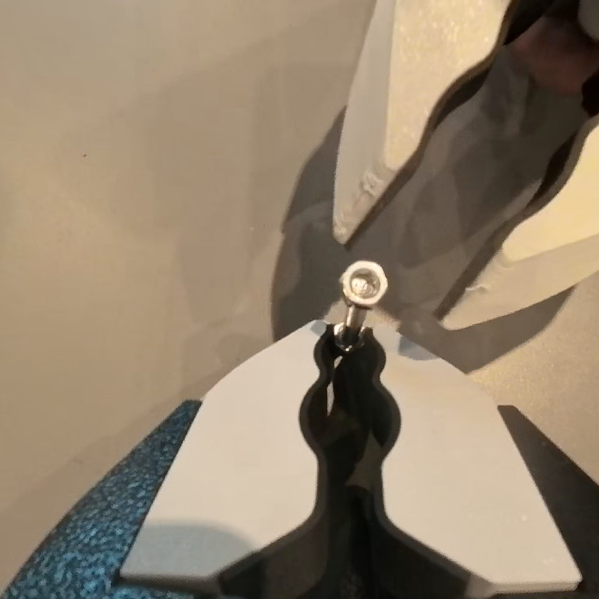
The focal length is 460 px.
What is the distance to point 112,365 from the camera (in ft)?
0.479

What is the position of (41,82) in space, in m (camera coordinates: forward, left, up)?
(0.182, 0.088, 0.072)

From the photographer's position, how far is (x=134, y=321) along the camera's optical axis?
0.495 ft

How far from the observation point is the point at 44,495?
5.23 inches

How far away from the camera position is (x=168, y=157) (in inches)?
6.75

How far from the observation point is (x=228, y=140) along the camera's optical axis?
0.174 metres

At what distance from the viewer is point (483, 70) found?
0.284 ft

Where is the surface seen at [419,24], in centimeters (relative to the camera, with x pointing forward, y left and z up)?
(8.8, -2.2, 4.8)

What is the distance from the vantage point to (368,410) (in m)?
0.138

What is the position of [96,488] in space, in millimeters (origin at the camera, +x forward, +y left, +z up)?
(76, 33, -32)

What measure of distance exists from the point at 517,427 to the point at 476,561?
0.032m

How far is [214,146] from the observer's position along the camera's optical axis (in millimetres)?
173

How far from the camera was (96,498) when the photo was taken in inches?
2.93
